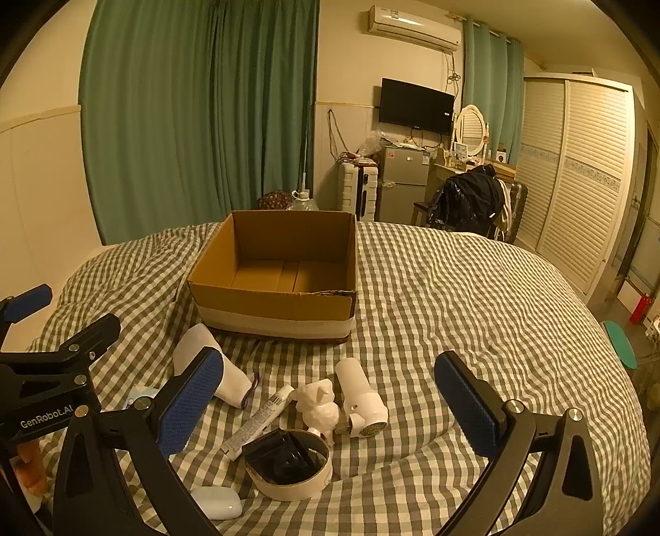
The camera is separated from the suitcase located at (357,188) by 189 centimeters.
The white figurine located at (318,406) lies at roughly 25 centimeters from the camera.
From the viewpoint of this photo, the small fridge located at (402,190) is 196 centimeters away.
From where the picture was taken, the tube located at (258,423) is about 24 centimeters away.
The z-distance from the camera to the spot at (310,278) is 46 centimeters.
